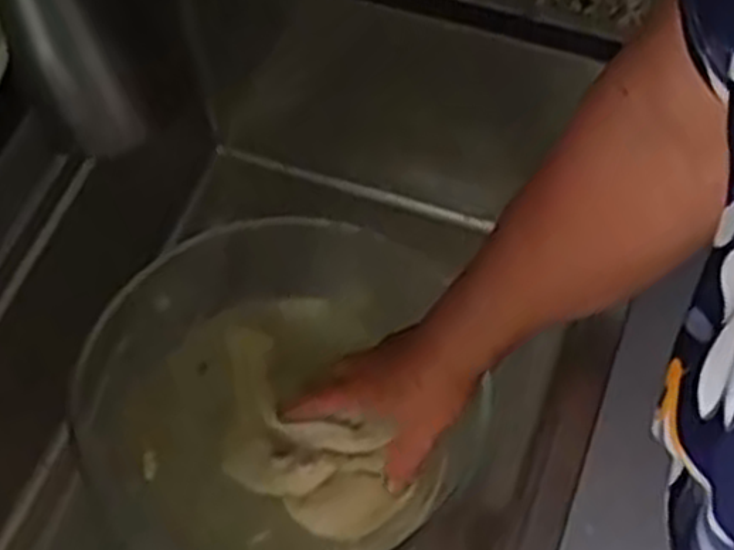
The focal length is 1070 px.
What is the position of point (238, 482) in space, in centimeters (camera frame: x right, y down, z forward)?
(-8.8, 14.2, 72.7)

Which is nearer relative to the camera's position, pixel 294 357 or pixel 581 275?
pixel 581 275

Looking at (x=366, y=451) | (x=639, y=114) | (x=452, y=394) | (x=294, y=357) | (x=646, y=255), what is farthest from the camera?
(x=294, y=357)

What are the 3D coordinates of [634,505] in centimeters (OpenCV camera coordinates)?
(13.5, 11.6, 52.8)

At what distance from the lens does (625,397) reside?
0.56 m

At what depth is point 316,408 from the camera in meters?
0.70

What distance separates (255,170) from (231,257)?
14.4 centimetres

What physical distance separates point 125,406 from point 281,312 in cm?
13.0

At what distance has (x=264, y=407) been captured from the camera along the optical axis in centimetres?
78.6

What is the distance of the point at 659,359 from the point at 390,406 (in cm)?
16.4

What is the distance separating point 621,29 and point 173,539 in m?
0.46

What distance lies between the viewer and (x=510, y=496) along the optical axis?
2.428ft

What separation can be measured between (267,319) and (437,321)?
0.22 metres

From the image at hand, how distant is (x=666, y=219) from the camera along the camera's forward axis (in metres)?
0.49

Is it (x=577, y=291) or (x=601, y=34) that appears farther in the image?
(x=601, y=34)

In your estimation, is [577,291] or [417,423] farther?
[417,423]

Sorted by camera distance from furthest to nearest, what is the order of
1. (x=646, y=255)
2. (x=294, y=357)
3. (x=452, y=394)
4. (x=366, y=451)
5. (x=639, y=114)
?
(x=294, y=357), (x=366, y=451), (x=452, y=394), (x=646, y=255), (x=639, y=114)

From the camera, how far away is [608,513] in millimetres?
533

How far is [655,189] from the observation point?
482mm

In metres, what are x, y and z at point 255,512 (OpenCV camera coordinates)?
(-0.076, 0.161, 0.720)

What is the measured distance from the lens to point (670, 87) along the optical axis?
17.35 inches

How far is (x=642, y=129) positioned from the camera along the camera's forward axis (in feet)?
1.53

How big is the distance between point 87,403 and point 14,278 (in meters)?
0.11
